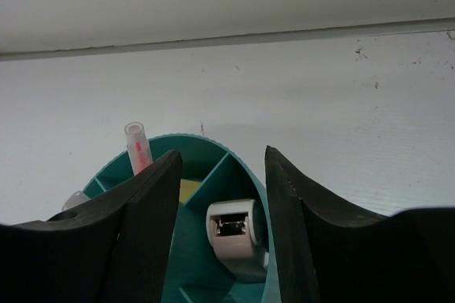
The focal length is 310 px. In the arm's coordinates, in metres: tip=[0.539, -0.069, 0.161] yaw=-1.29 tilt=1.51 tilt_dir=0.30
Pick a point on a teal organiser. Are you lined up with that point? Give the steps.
Teal organiser: pixel (198, 278)
Where the gripper would land if lowered vertically: (249, 188)
Gap right in the image ≈ -0.037 m
Gap up in the image ≈ -0.042 m
Image right, in the arm's axes = (cos(yaw), sin(yaw)) = (cos(-1.29), sin(-1.29)) = (0.277, -0.961)
Image up, in the arm's axes = (-sin(yaw), cos(yaw)) = (0.961, 0.277)
Move = gap right * image right + gap up * image up = -0.037 * (0.277, -0.961) + (-0.042) * (0.961, 0.277) = (-0.051, 0.024) m
New position = tip + move = (0.539, -0.069) + (-0.051, 0.024) = (0.488, -0.045) m
Length of the move = sqrt((-0.051)^2 + 0.024^2) = 0.056 m
Lined up (within 0.02 m)? 0.056 >= 0.02, so no
